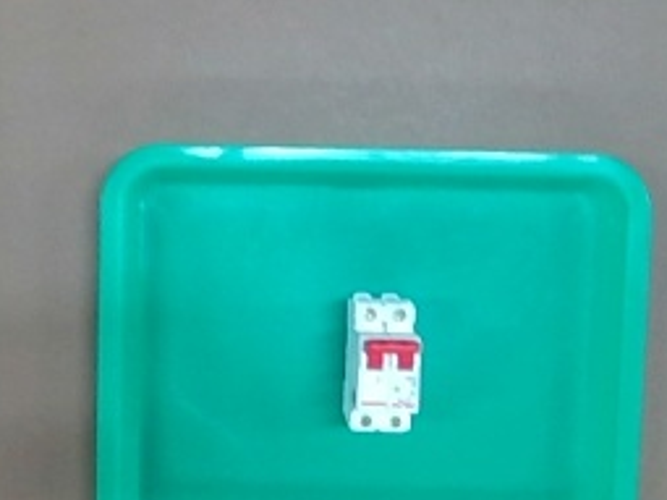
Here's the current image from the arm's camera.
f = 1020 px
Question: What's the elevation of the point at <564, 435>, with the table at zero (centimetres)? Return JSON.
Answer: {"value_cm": 0}

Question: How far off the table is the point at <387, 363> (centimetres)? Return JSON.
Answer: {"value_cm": 6}

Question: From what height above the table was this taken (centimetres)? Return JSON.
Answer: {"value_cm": 64}

